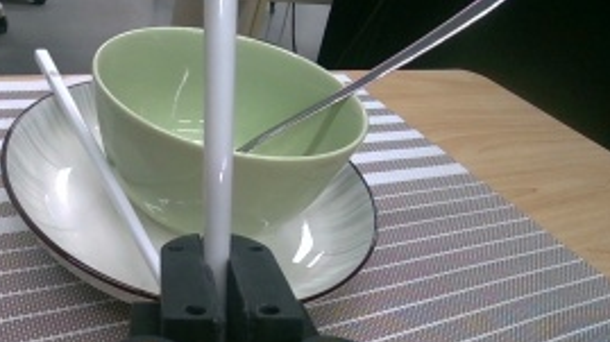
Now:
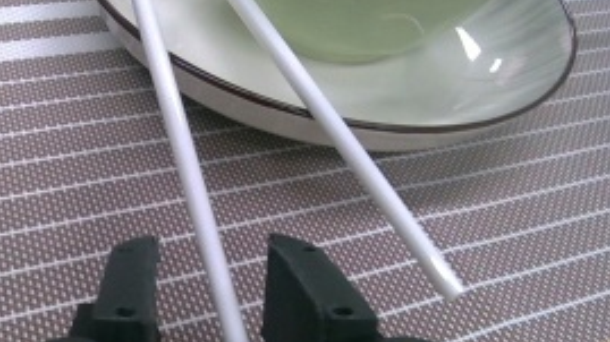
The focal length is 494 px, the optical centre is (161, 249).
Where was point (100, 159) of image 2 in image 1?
[13, 326]
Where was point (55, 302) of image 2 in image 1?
out of view
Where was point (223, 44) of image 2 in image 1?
[121, 226]
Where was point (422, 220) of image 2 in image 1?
out of view
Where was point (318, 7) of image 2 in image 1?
[182, 211]
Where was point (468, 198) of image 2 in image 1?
out of view
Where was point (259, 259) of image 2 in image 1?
out of view
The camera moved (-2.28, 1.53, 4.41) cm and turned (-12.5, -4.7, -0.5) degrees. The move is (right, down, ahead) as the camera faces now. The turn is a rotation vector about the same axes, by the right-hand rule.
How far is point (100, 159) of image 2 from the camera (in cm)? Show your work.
Same point in image 1: (13, 326)
Lens distortion: small
With the camera's turn undone = (13, 326) rotated by (12.5, 4.7, 0.5) degrees = (57, 216)
Shift in y = 216 − 159 = 57 px
Pixels from centre = 216 − 249 = -33 px
Depth = (focal length × move down − pixels from centre × move ahead) ÷ shift = (494 × 1.53 − (-33) × 4.41) ÷ 57 = (755.82 − (-145.53)) ÷ 57 = 901.35 ÷ 57 = 15.8 cm
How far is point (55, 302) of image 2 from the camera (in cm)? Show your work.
Same point in image 1: out of view, so can't triangulate
Depth by eye ≈ 12.8 cm
